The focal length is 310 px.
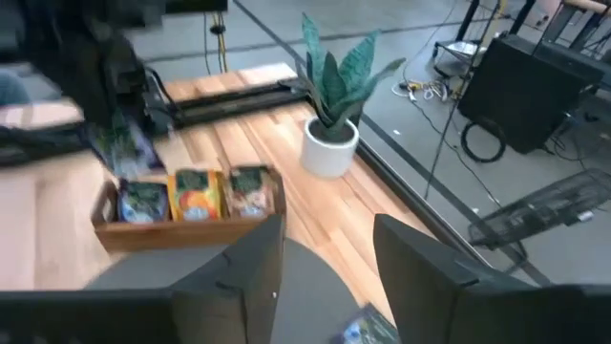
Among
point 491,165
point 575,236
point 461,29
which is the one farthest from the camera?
point 461,29

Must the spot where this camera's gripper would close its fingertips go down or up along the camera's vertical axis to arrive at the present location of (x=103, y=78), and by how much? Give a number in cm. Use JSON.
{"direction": "up", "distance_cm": 9.8}

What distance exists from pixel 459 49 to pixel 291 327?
3.226 metres

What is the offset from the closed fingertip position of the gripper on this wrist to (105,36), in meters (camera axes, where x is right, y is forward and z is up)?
(-0.172, 0.141, 0.130)

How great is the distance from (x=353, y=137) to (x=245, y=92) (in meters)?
0.295

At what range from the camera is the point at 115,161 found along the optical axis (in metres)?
0.293

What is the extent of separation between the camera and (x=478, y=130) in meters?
2.234

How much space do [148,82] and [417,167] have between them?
5.487 ft

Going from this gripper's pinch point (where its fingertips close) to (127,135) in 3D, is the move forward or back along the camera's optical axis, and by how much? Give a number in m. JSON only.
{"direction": "forward", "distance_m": 0.177}

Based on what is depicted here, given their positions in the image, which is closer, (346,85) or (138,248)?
(138,248)

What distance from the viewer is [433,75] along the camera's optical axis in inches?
111.64

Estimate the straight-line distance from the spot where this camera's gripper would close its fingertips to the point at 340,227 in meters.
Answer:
0.387

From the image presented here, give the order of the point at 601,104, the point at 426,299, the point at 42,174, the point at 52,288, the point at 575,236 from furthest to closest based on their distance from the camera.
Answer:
the point at 601,104 → the point at 575,236 → the point at 42,174 → the point at 52,288 → the point at 426,299

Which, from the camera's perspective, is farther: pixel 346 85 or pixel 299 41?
pixel 299 41

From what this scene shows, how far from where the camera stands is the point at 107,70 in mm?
258

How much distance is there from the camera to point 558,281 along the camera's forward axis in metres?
1.447

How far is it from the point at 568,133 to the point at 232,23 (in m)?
3.155

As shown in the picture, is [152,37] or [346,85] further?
[152,37]

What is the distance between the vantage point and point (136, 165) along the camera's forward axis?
0.973ft

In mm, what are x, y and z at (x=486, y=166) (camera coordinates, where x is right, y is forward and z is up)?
(1184, 1981, 45)

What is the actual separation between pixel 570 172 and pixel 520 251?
0.968 m

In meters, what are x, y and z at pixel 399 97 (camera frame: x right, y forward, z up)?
(0.783, 2.500, 0.615)

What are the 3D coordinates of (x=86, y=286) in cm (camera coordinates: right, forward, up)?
(-26.9, 37.9, -13.9)

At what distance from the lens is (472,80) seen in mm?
2193

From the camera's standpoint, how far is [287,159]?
586 mm

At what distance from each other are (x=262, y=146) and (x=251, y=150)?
23mm

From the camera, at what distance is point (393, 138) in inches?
82.19
